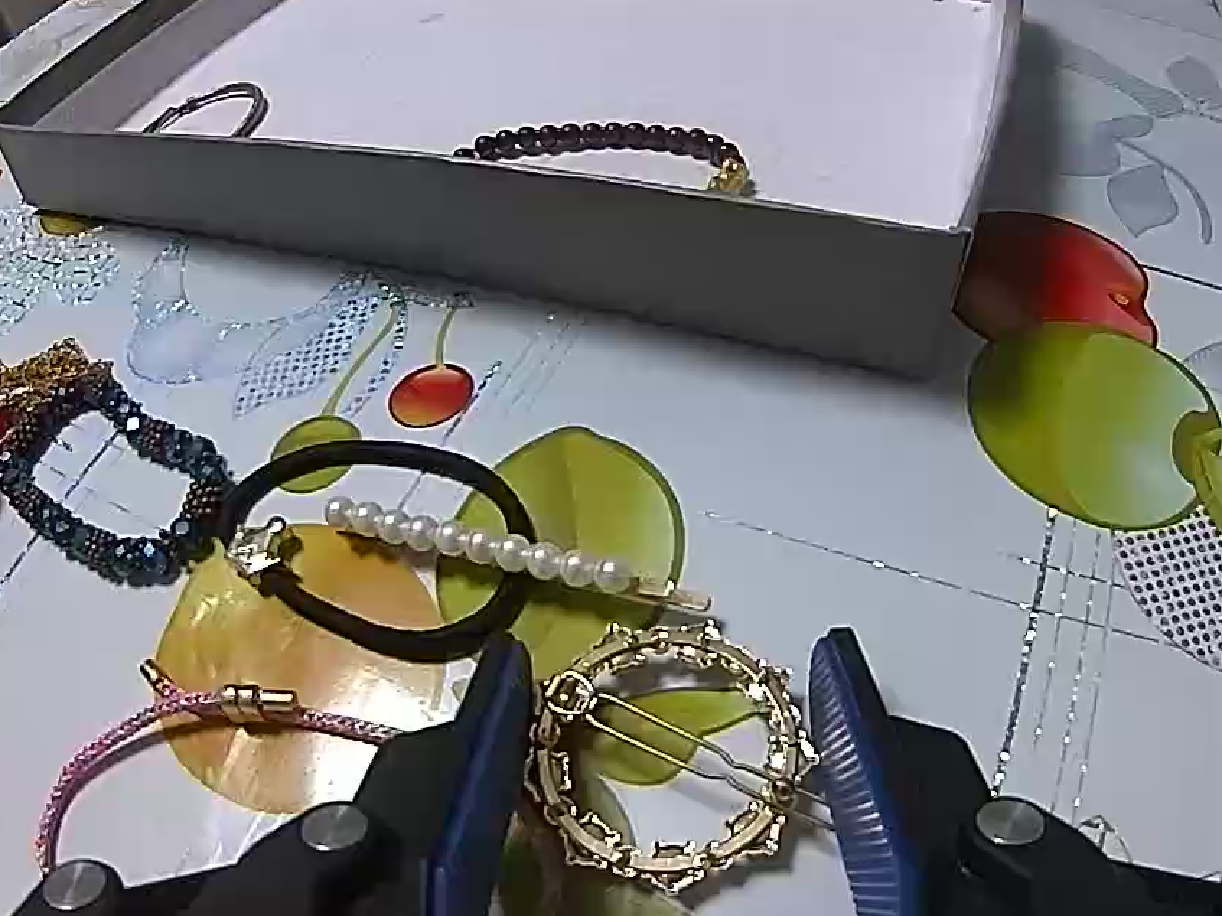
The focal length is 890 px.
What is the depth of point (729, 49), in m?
0.25
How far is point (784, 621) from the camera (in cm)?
13.6
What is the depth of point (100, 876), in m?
0.06
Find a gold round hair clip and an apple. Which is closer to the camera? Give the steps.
Gold round hair clip: at (582, 693), depth ≈ 12.8 cm
Apple: at (1030, 269), depth ≈ 18.5 cm
Comparison: 12.8 < 18.5
Closer: gold round hair clip
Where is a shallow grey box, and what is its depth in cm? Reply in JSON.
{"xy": [830, 282], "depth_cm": 15.1}
